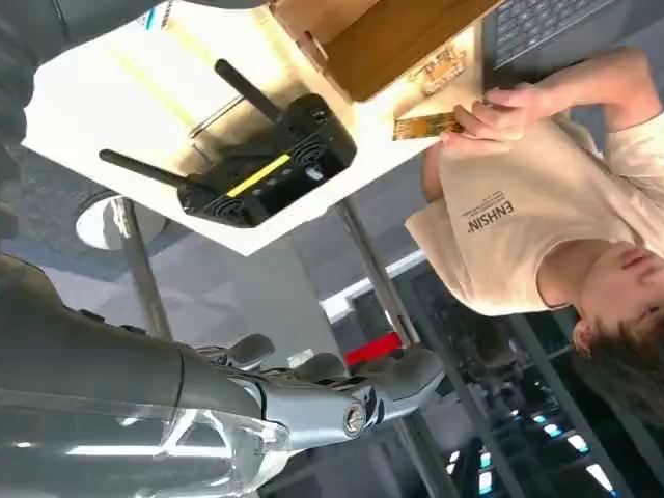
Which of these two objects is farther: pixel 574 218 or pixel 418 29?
pixel 574 218

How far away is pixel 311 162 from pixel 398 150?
8.35 inches

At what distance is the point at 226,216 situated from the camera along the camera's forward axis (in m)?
0.494

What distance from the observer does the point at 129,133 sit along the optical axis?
1.429ft

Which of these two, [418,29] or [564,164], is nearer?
[418,29]

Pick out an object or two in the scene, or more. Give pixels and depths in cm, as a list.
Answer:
- card (425, 125): 57.3 cm

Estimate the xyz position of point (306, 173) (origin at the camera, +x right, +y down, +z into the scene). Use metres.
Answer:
(-0.028, -0.082, 0.490)

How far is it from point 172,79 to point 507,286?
0.649 meters

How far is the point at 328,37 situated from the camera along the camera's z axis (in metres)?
0.331

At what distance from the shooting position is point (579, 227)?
755 millimetres

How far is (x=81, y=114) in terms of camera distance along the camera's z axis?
395mm

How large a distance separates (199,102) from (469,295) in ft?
2.055

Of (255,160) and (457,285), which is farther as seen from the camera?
(457,285)

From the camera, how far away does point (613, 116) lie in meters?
0.698

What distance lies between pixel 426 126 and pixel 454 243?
1.217 feet

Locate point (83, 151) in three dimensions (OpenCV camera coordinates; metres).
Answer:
(-0.243, -0.095, 0.431)

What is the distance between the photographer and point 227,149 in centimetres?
50.3

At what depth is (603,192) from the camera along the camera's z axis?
75.0 centimetres
